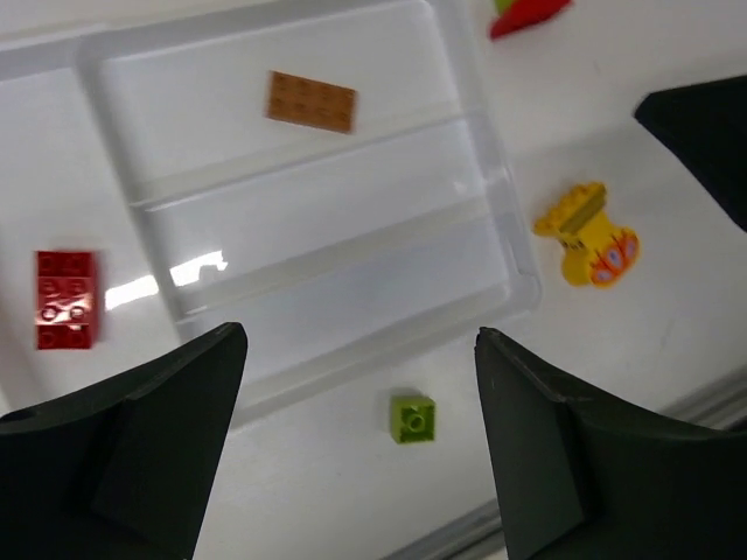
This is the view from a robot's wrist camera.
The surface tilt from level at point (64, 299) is 2 degrees.
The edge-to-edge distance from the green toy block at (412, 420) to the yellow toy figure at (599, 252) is 163 mm.
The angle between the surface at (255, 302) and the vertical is 88 degrees.
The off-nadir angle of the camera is 16 degrees.
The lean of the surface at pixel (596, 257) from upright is 85 degrees.
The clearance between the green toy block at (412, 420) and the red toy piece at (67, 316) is 218 mm.
